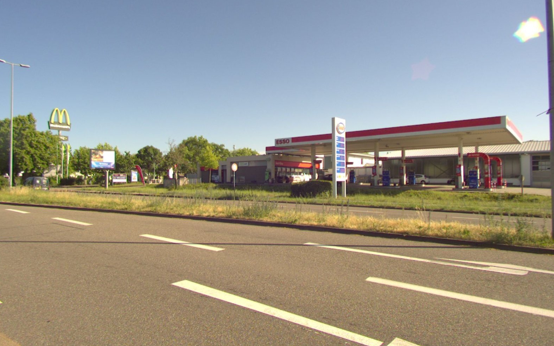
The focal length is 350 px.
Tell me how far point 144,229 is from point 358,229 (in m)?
5.94

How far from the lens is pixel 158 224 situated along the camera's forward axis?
35.5 feet

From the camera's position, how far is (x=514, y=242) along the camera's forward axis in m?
7.36

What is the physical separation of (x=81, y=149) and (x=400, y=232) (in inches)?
3056

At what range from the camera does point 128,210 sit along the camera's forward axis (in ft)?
45.9

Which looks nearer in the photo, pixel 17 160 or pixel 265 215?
pixel 265 215

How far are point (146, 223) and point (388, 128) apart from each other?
28349 mm

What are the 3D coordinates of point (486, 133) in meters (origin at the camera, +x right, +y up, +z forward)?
(18.61, 3.46, 32.84)

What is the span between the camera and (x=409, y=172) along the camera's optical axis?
45584 millimetres

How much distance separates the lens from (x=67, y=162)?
7627 centimetres

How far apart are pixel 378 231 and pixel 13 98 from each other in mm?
29334

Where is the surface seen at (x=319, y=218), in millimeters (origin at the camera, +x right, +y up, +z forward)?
(1235, -1306, 10521)

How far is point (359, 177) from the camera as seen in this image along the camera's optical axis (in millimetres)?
58870

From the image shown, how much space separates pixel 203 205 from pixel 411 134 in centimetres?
2561

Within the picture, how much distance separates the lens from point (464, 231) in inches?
316

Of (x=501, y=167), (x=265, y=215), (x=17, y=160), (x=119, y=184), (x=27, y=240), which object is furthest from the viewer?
(x=17, y=160)

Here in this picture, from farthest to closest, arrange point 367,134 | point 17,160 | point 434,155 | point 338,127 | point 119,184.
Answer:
point 17,160 > point 119,184 > point 434,155 > point 367,134 > point 338,127

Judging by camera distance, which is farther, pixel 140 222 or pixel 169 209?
pixel 169 209

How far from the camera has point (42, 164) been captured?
248ft

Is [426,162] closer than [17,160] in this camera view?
Yes

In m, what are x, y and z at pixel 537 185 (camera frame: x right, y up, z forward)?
(33.06, -1.57, 47.36)

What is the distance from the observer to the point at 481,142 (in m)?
40.5

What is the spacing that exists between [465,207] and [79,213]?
64.2ft
